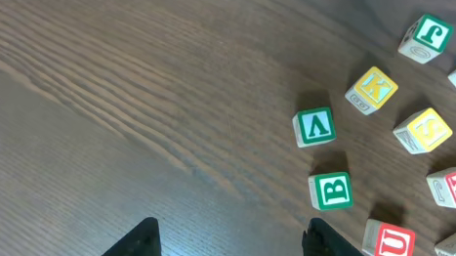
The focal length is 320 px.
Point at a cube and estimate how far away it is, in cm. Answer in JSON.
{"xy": [374, 89], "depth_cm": 28.9}
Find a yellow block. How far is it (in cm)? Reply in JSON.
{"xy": [430, 130], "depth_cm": 28.0}
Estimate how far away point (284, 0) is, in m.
0.341
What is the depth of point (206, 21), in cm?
34.2
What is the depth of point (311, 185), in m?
0.290
